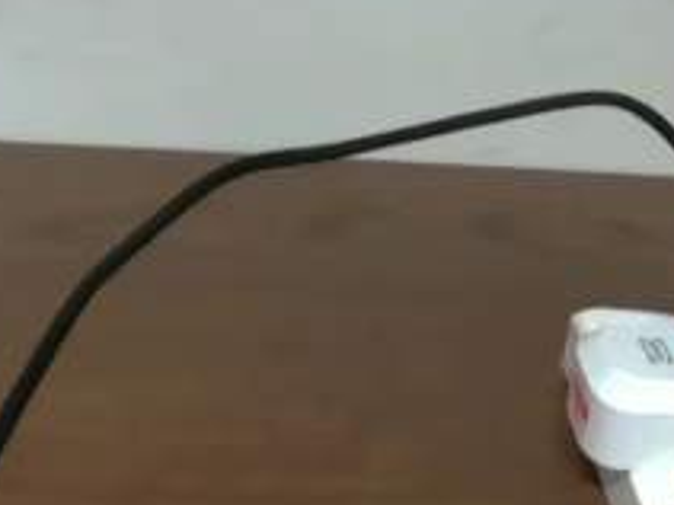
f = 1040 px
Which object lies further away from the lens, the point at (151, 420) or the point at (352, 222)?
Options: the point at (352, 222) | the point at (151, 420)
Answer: the point at (352, 222)
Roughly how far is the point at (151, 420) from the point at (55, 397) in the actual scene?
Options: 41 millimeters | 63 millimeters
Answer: 41 millimeters
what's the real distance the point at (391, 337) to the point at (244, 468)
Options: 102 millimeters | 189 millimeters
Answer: 102 millimeters
